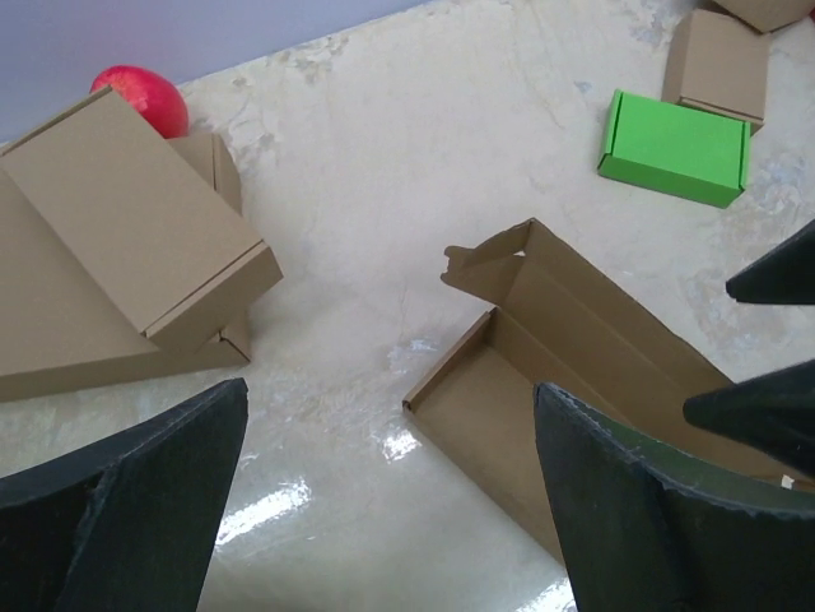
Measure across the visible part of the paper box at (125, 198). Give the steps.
True size ≈ 18.6 cm
Endpoints: (56, 117), (228, 319)
Apparent size = √((228 − 56)² + (319 − 117)²) = 265 px
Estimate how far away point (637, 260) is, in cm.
44.3
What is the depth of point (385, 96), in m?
0.501
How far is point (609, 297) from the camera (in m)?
0.263
